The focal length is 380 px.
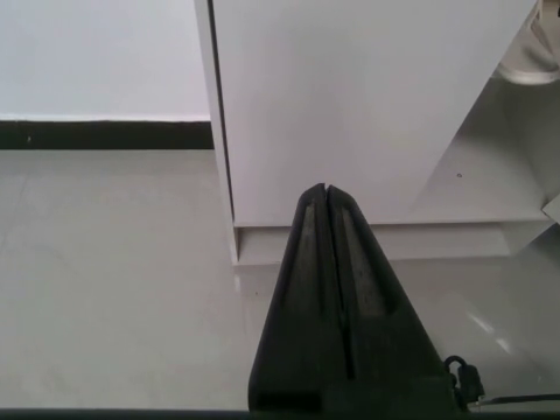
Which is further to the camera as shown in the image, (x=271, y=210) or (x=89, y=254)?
(x=89, y=254)

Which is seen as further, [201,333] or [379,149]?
[201,333]

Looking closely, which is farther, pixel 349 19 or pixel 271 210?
pixel 271 210

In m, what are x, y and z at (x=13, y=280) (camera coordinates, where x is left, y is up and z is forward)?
(0.348, -0.092, 0.506)

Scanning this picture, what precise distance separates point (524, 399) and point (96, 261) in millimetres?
576

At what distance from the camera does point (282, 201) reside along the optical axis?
0.397 metres

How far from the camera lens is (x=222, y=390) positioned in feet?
1.470

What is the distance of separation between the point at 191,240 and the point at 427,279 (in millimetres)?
342

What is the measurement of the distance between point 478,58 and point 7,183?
63.7 cm

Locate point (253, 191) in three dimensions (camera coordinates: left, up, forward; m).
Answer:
(0.026, 0.018, 0.383)

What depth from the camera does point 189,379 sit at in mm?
453

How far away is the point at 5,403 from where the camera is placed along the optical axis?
0.434 m

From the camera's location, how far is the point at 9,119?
57.0cm

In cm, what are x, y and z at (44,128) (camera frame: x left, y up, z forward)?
(35.2, 12.2, 58.3)

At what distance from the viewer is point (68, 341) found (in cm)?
46.9

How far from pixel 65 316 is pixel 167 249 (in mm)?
147

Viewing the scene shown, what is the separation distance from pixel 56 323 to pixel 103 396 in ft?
0.366

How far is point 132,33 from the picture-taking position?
0.475 meters

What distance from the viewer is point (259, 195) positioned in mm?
387

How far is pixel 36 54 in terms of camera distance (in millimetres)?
494

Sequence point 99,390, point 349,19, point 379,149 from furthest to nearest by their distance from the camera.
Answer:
point 99,390 → point 379,149 → point 349,19

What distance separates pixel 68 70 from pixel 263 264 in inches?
14.34

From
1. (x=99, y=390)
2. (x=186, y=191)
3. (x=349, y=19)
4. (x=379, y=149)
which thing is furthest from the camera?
(x=186, y=191)
